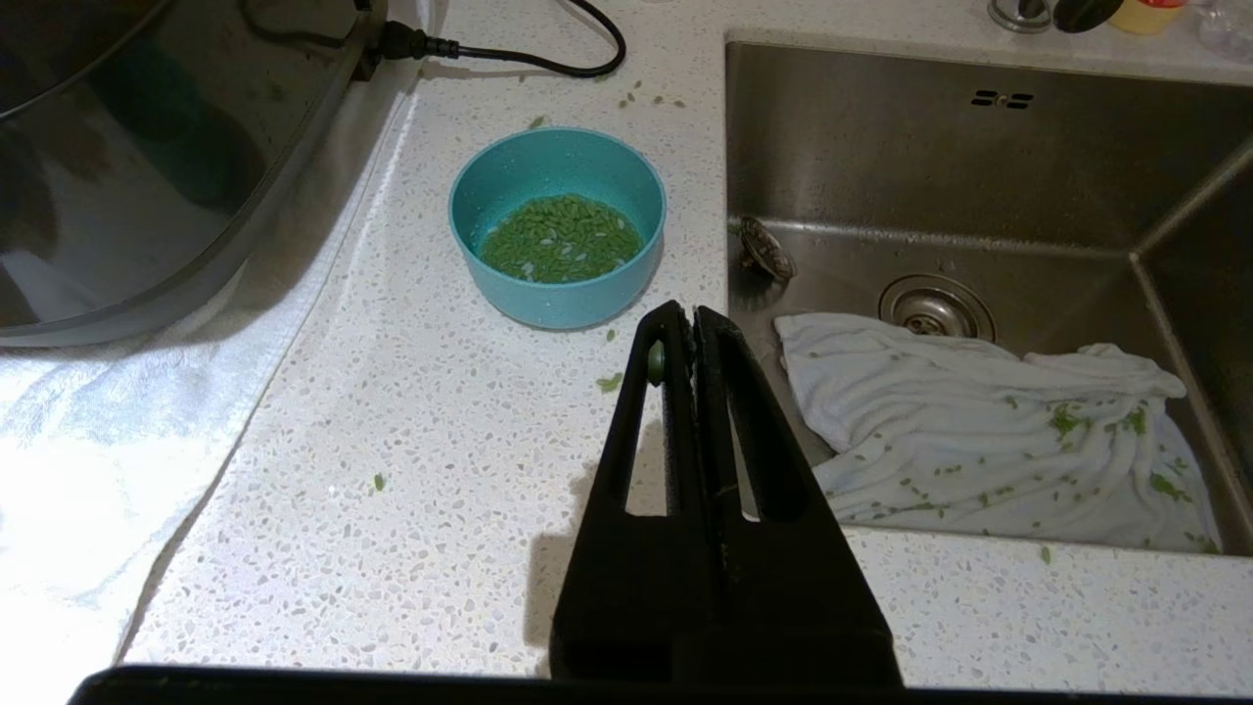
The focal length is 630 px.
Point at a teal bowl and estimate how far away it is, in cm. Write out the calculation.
Pixel: (559, 160)
Edges: (452, 228), (662, 228)
Size in the image = 662 - 452 = 210 px
Physical size ~ 10.4 cm
Depth = focal length * physical size / size in the image = 630 * 10.4 / 210 = 31.2 cm
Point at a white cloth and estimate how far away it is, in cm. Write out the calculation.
Pixel: (994, 444)
Edges: (802, 414), (1189, 449)
Size in the image = sqrt((1189 - 802)**2 + (449 - 414)**2) = 389 px
Physical size ~ 33.0 cm
Depth = focal length * physical size / size in the image = 630 * 33.0 / 389 = 53.4 cm
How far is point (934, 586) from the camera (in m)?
0.26
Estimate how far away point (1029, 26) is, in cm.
47.9
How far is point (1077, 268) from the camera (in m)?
0.60
